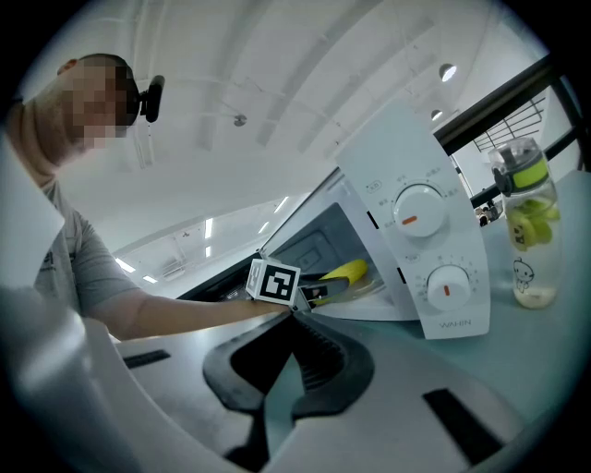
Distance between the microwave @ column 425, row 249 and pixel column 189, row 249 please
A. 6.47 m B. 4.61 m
A
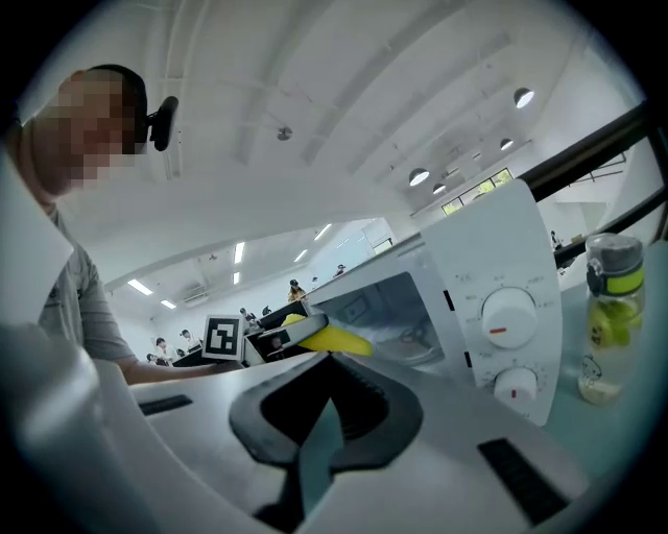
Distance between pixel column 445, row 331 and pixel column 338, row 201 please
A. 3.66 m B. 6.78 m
A
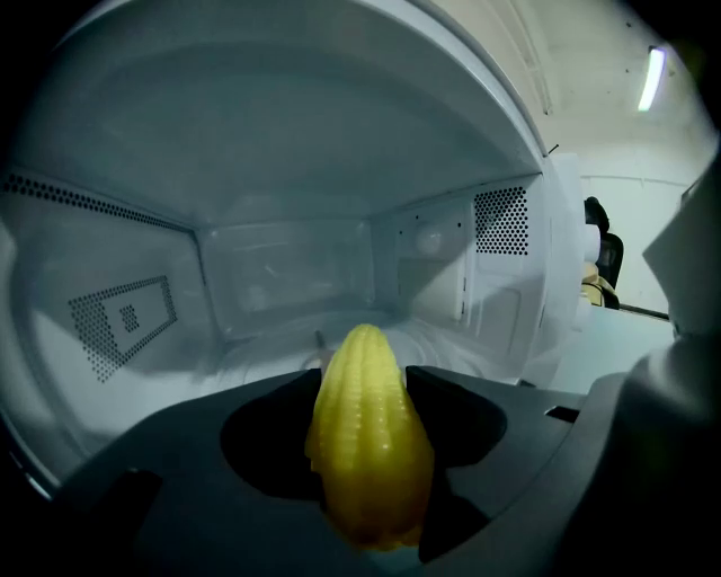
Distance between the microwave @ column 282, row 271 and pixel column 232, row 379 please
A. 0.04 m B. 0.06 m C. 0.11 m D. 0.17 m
D
